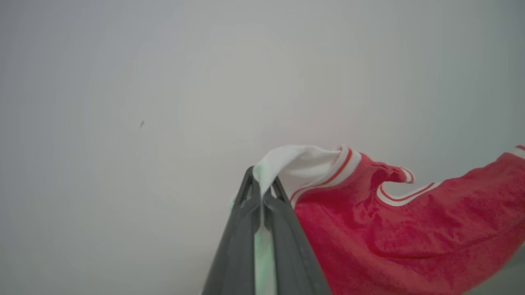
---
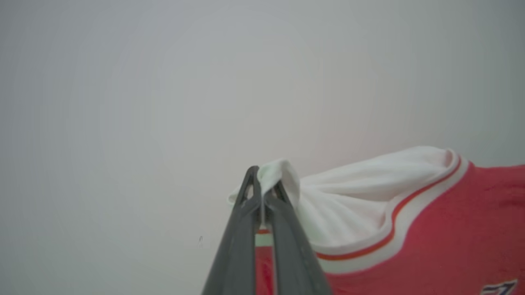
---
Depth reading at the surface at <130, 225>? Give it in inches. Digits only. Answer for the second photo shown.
12.0
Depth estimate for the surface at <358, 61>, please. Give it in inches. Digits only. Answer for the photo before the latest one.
10.4
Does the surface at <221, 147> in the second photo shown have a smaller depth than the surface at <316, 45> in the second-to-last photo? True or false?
false
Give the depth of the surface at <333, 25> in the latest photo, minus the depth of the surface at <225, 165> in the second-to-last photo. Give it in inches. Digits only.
1.6
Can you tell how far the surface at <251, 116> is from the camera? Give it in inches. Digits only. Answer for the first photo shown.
9.9
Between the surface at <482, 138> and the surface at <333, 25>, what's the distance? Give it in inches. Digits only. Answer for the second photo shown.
11.7
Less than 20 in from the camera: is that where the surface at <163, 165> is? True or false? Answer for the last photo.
true
